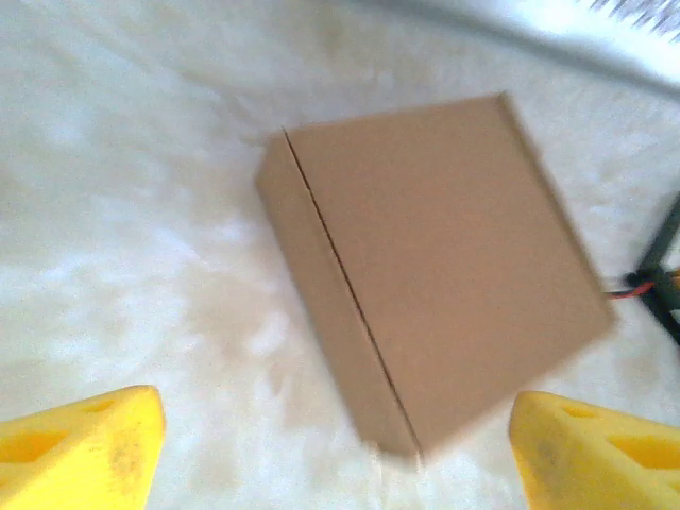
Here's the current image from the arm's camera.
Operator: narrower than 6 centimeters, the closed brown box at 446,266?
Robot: no
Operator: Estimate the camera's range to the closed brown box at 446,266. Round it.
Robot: about 20 centimeters
